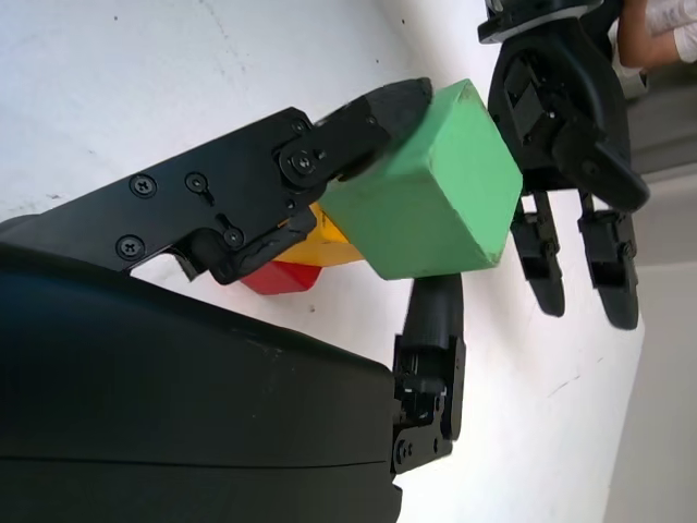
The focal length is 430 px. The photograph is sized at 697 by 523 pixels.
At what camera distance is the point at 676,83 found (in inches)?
59.35

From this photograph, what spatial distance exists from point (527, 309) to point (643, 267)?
0.703 m

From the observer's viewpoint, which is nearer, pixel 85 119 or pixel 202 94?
pixel 85 119

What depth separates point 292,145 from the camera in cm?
9.0

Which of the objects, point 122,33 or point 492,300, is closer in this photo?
point 122,33

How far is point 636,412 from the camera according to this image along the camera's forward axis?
2.387ft

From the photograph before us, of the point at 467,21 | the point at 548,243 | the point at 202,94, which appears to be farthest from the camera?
the point at 467,21

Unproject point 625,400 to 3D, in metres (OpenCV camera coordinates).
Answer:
(0.459, 0.236, 0.726)

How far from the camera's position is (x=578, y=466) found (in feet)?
1.844

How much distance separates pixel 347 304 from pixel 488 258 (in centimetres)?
19.2

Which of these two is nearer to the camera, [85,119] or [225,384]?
[225,384]

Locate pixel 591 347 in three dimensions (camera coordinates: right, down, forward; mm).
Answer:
(350, 126, 635)

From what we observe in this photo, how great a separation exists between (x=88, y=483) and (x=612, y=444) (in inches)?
31.17

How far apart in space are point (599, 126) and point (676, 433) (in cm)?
69.6

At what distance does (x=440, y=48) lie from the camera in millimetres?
401

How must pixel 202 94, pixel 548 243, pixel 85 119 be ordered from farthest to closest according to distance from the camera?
pixel 548 243, pixel 202 94, pixel 85 119

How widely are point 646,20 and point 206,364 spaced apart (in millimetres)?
1346

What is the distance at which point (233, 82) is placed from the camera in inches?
9.84

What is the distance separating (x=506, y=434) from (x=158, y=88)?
431 millimetres

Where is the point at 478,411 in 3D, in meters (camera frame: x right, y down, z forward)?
(0.116, 0.142, 0.407)

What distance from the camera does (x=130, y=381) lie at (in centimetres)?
5.4

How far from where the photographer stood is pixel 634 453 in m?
0.673

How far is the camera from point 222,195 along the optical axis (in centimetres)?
8.1
